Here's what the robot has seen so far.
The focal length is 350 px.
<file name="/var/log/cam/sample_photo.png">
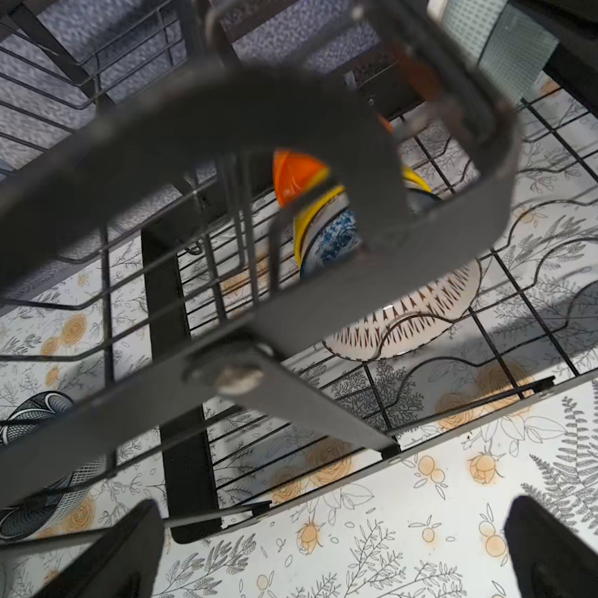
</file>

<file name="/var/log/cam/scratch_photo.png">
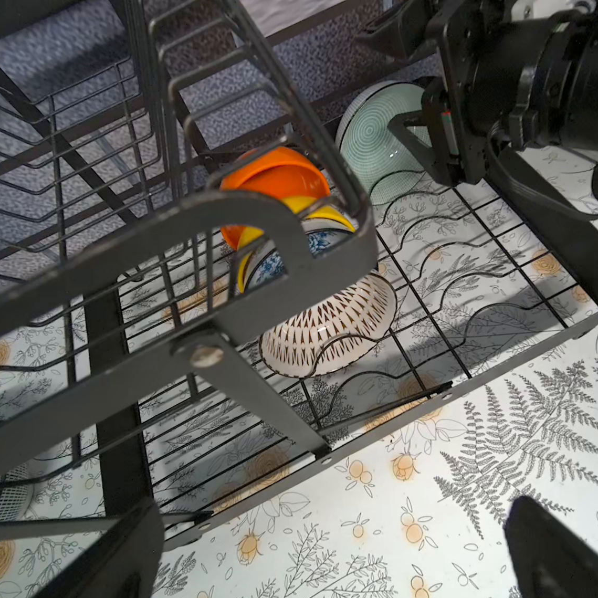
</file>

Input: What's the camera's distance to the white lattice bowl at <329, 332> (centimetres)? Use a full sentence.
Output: The camera is separated from the white lattice bowl at <329, 332> by 32.2 centimetres.
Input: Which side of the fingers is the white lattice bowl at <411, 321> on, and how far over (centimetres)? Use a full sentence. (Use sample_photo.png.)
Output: The sideways correction needed to align the end effector with the white lattice bowl at <411, 321> is 6.3 centimetres to the right.
